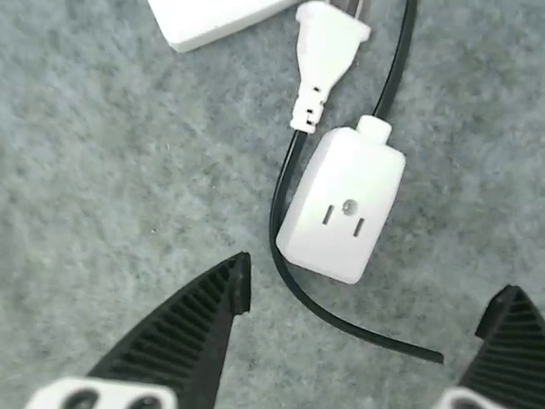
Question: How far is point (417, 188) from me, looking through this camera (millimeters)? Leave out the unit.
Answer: 160

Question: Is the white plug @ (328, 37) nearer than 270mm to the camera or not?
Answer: Yep

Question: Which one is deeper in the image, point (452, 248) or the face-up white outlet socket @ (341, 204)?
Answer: point (452, 248)

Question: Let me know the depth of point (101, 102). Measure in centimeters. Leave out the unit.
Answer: 13.6

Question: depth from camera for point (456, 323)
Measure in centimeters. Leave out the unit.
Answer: 17.6

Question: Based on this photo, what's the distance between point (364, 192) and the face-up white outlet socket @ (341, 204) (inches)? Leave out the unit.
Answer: 0.4

